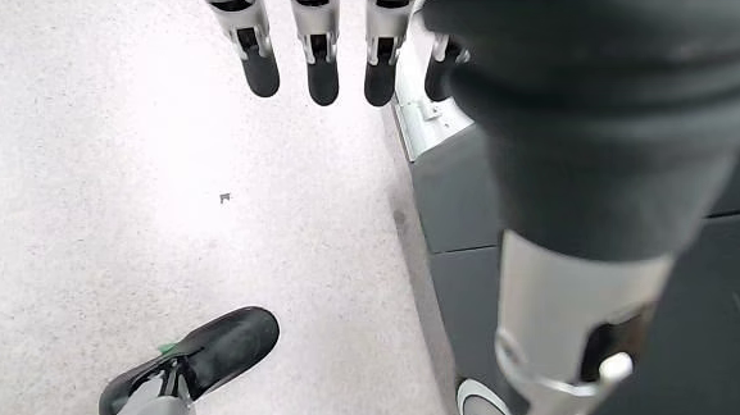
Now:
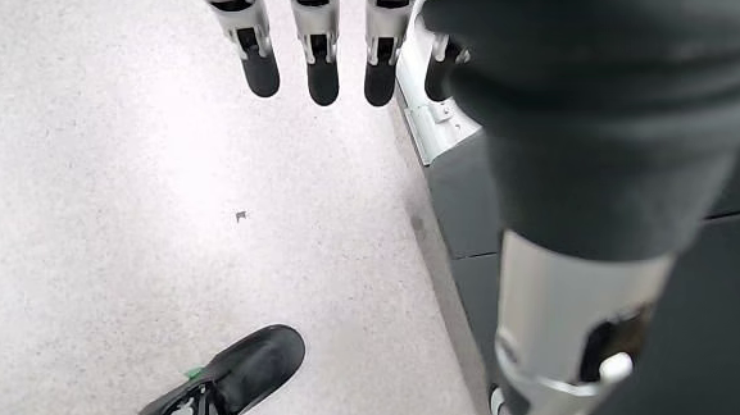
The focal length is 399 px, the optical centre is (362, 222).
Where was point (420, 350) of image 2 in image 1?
[392, 340]
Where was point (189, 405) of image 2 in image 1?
[159, 376]
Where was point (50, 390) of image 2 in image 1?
[22, 355]
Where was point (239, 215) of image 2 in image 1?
[223, 197]
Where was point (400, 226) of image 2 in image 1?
[382, 219]
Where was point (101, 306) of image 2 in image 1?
[79, 276]
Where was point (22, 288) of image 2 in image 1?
[0, 253]
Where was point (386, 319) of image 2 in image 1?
[362, 309]
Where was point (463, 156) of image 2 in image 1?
[448, 154]
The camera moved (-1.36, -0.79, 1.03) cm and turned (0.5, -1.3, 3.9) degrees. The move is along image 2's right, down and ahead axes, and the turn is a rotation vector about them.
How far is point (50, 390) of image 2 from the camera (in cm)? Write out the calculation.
Match in image 1: (22, 355)
Lens distortion: small
With the camera's turn undone = (22, 355) rotated by (-0.5, 1.3, -3.9) degrees = (46, 379)
Disparity in y = 379 − 390 = -11 px
Pixels from centre = 379 − 222 = 157 px
Depth = (focal length × move down − pixels from centre × move ahead) ÷ disparity = (399 × (-0.79) − 157 × 1.03) ÷ (-11) = (-315.21 − 161.71) ÷ (-11) = -476.92 ÷ (-11) = 43.4 cm
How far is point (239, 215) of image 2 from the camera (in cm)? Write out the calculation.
Match in image 1: (223, 197)
Lens distortion: small
With the camera's turn undone = (223, 197) rotated by (-0.5, 1.3, -3.9) degrees = (232, 210)
Disparity in x = 232 − 239 = -7 px, too small to triangulate
Depth by eye ≈ 54.2 cm
